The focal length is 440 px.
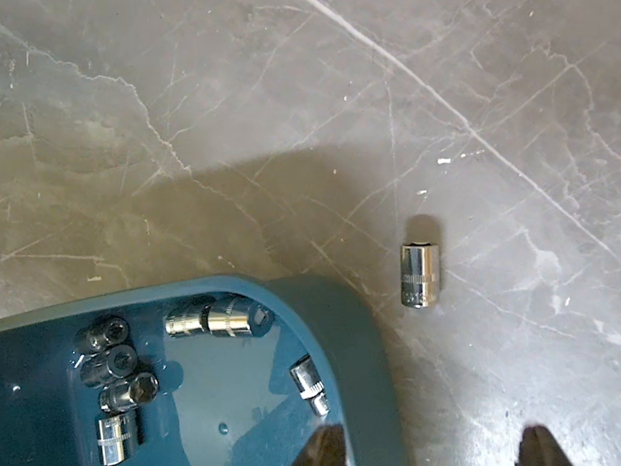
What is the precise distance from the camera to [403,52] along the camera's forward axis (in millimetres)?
204

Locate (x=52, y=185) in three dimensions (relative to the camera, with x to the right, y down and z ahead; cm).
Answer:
(-16.5, -3.2, 34.3)

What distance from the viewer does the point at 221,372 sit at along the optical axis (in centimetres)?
27.5

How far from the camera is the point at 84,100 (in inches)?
12.65

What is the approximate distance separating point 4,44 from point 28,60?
0.03 m

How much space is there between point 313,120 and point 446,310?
0.371ft

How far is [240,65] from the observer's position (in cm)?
25.5

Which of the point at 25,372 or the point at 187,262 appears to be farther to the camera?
the point at 25,372

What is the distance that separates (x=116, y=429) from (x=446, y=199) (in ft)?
0.77

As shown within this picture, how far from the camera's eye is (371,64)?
21.3cm

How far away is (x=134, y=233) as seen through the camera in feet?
1.01

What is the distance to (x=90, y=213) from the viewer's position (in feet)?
1.07

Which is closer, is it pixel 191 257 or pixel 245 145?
pixel 245 145

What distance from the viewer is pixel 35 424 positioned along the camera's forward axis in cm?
31.8

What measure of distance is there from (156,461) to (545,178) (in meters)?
0.28

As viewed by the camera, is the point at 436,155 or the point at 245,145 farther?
the point at 245,145

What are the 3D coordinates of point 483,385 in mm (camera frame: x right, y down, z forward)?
(81, 66, 196)
